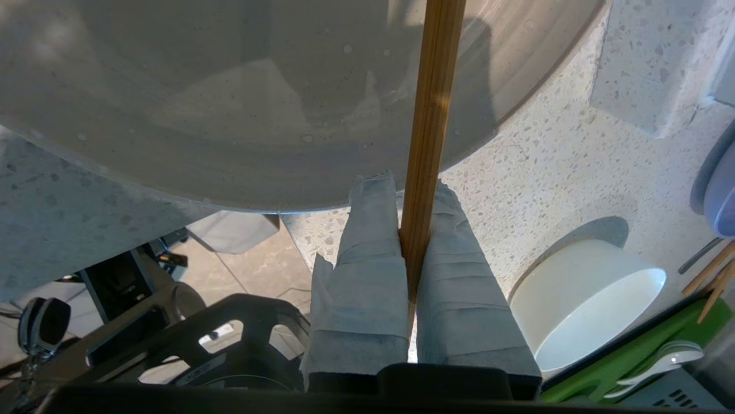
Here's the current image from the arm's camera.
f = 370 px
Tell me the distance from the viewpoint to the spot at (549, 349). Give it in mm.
about 309 mm
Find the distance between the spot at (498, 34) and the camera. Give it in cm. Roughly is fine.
about 15 cm
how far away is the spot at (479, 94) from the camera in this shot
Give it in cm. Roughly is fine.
about 15 cm
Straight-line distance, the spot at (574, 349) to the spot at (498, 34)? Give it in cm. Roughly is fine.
about 28 cm
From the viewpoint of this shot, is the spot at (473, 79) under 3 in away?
nope
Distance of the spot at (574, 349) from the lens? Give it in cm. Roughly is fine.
about 32 cm
